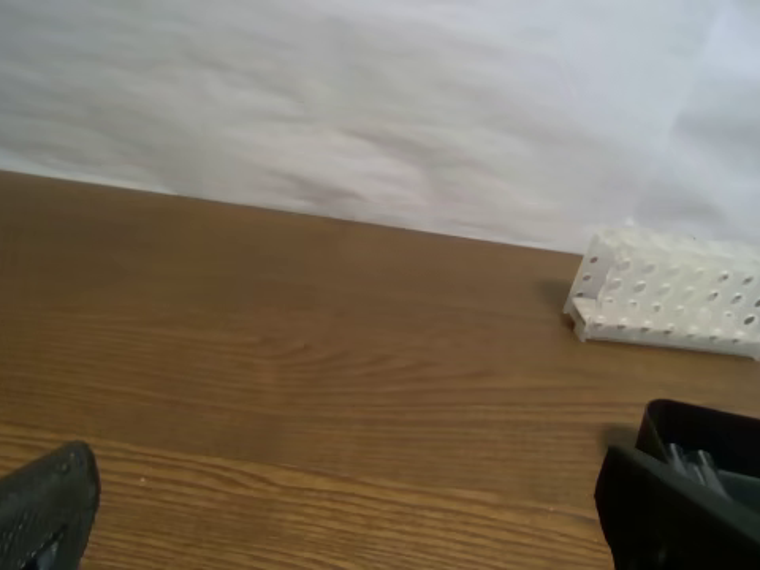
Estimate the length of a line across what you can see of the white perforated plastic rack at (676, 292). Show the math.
Actual span ≈ 9.7 cm
Edge pixels: (681, 347), (692, 240)
Span in the image = sqrt((692 - 681)^2 + (347 - 240)^2) = 108 px
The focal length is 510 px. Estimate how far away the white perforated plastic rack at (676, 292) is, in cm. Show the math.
Depth = focal length * actual span / span in the image = 510 * 9.7 / 108 = 45.8 cm
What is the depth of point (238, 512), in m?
0.275
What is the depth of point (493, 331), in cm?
45.5
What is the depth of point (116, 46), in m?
0.545
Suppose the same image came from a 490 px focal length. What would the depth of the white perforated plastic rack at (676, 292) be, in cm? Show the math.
Depth = focal length * actual span / span in the image = 490 * 9.7 / 108 = 44.0 cm
